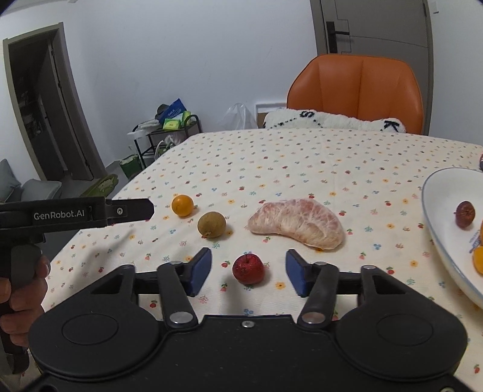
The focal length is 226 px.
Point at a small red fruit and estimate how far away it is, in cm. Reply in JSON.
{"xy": [248, 269], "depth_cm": 16.5}
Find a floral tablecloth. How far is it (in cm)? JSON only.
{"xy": [302, 157], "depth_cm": 33.8}
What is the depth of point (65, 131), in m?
2.023
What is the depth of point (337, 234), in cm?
18.4
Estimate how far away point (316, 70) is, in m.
0.690
